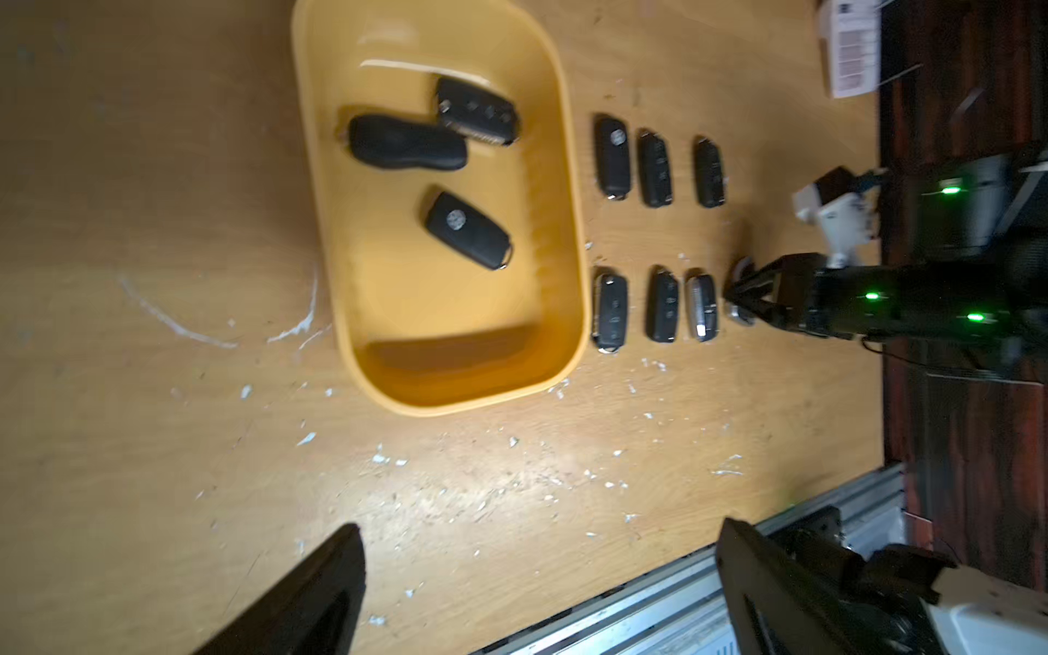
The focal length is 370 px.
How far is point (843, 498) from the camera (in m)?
0.548
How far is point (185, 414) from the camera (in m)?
0.226
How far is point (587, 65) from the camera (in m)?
0.354
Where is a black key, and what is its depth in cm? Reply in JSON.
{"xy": [394, 144], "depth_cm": 25.4}
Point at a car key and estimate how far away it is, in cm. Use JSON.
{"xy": [456, 221], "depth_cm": 27.7}
